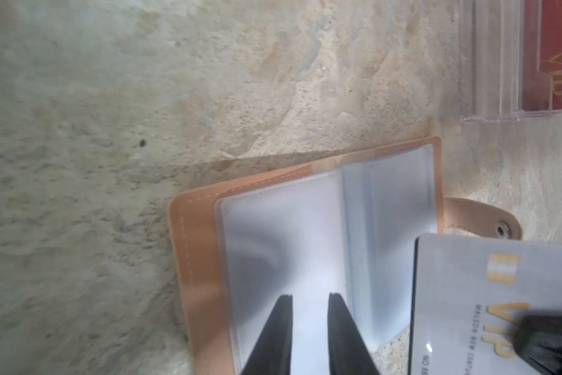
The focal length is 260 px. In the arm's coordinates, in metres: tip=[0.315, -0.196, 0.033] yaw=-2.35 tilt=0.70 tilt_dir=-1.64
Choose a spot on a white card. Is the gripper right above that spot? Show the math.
White card: at (505, 273)
Where the gripper would land: (279, 278)
Error right in the image ≈ 0.076 m
Error up in the image ≈ 0.004 m
Image right, in the arm's axes = (cos(yaw), sin(yaw)) = (cos(-2.35), sin(-2.35)) = (-0.703, -0.711)
Image up, in the arm's axes = (-sin(yaw), cos(yaw)) = (0.711, -0.703)
Move = error right × image right + error up × image up = 0.076 × (-0.703, -0.711) + 0.004 × (0.711, -0.703) = (-0.051, -0.057) m
Goal = tip + move = (0.315, -0.196) + (-0.051, -0.057) = (0.264, -0.253) m
Length of the move = √((-0.051)² + (-0.057)²) = 0.076 m
Lined up (within 0.02 m)? 0.076 ≥ 0.02, so no
